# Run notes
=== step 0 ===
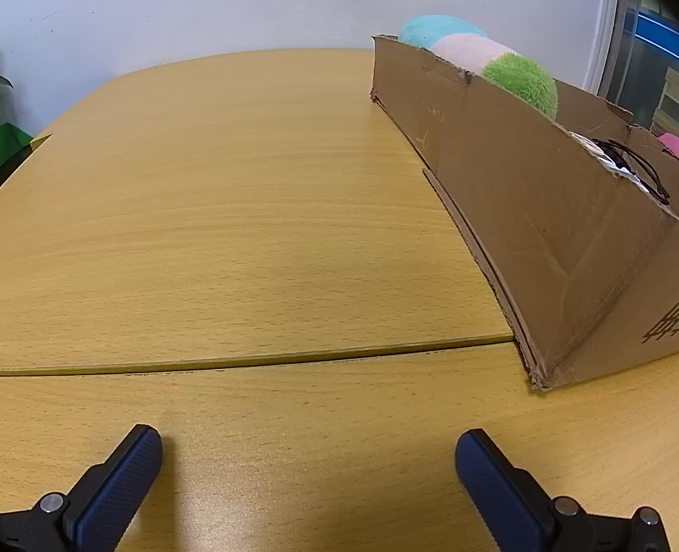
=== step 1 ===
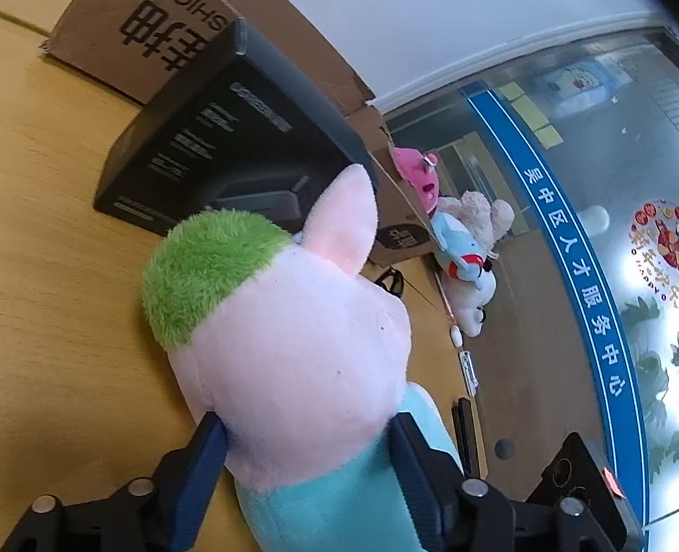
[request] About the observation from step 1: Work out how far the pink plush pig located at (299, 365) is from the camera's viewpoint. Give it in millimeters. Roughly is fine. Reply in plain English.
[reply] Approximately 103 millimeters.
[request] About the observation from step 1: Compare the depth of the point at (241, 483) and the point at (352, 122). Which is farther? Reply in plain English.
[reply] The point at (352, 122), by depth.
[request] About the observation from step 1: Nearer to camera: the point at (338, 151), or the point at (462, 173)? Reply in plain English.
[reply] The point at (338, 151) is closer.
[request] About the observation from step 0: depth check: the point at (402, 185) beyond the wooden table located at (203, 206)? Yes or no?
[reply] Yes
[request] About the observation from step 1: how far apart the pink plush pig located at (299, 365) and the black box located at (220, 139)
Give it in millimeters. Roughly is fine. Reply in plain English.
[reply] They're about 92 millimeters apart.
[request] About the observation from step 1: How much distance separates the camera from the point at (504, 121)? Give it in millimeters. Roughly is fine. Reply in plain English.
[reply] Approximately 1001 millimeters.
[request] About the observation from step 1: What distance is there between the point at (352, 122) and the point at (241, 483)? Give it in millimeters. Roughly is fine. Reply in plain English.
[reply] ~621 millimeters
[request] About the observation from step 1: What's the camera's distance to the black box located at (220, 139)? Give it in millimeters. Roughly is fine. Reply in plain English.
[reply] Estimated at 126 millimeters.
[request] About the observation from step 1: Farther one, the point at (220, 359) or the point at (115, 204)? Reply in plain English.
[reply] It's the point at (115, 204).
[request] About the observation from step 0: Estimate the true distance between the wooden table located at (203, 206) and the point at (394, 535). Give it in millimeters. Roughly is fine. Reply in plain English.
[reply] Approximately 191 millimeters.
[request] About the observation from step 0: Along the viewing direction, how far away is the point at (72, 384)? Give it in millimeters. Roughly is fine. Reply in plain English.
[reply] About 110 millimeters from the camera.
